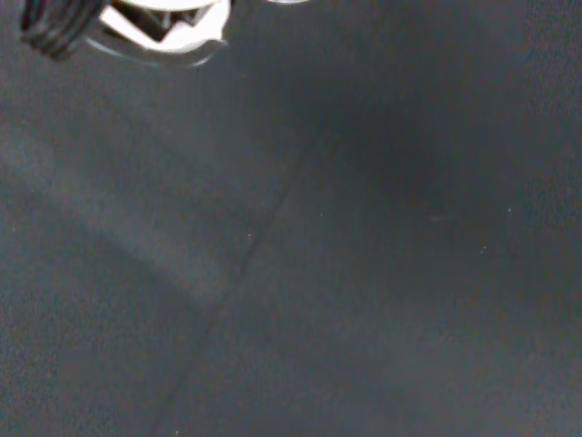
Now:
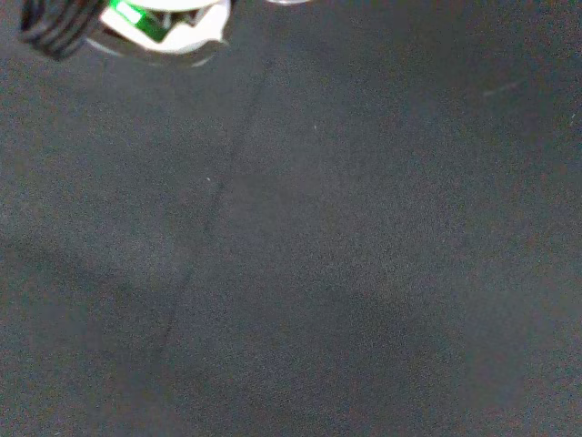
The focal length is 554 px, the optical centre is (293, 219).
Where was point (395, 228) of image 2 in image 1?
[360, 294]
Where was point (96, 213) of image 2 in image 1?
[181, 239]
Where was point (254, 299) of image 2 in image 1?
[266, 320]
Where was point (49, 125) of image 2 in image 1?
[161, 172]
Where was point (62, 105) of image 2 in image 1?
[171, 160]
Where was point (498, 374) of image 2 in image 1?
[402, 406]
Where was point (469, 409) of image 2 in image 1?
[381, 424]
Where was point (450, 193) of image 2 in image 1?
[398, 280]
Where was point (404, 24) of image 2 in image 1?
[392, 156]
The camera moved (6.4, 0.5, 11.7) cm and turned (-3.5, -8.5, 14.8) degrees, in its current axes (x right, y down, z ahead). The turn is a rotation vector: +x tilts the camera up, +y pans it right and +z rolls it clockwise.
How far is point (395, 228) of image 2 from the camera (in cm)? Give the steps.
Same point in image 1: (360, 294)
Lens distortion: small
Corrected for the turn = (360, 294) rotated by (3.5, 8.5, -14.8) degrees = (457, 231)
Shift in x = 457 − 395 = 62 px
Pixels from centre = 457 − 293 = 164 px
Depth = (focal length × move right − pixels from centre × move ahead) / shift = (554 × 6.4 − 164 × 11.7) / 62 = (3545.6 − 1918.8) / 62 = 1626.8 / 62 = 26.2 cm
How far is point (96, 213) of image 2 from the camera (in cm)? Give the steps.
Same point in image 1: (181, 239)
Lens distortion: small
Corrected for the turn = (181, 239) rotated by (3.5, 8.5, -14.8) degrees = (268, 222)
Shift in x = 268 − 96 = 172 px
Pixels from centre = 268 − 293 = -25 px
Depth = (focal length × move right − pixels from centre × move ahead) / shift = (554 × 6.4 − (-25) × 11.7) / 172 = (3545.6 − (-292.5)) / 172 = 3838.1 / 172 = 22.3 cm
